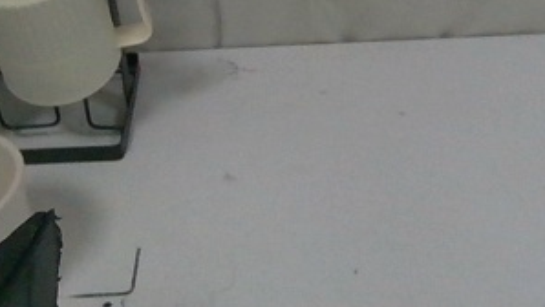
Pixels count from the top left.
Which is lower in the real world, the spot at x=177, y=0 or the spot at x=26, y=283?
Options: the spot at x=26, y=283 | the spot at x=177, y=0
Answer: the spot at x=177, y=0
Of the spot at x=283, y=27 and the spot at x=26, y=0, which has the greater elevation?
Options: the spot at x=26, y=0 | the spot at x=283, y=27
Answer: the spot at x=26, y=0
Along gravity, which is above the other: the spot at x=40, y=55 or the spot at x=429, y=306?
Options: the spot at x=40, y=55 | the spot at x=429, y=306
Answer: the spot at x=40, y=55
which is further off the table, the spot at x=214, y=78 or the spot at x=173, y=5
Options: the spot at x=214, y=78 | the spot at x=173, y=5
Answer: the spot at x=173, y=5
